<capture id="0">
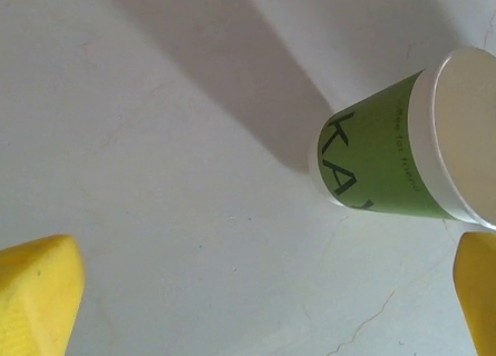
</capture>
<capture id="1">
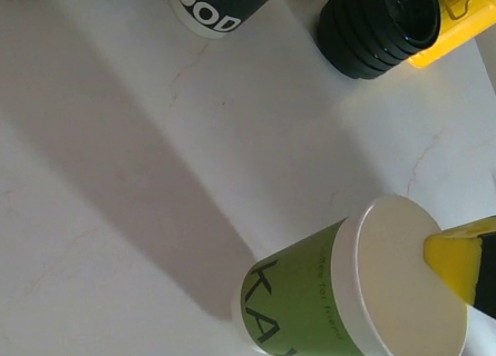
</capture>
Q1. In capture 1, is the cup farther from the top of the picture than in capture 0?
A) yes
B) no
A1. A)

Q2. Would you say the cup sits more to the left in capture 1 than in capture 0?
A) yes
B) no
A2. A)

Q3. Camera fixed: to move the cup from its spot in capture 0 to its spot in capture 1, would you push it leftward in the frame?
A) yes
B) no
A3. A)

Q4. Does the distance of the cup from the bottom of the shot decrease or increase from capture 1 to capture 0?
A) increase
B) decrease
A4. A)

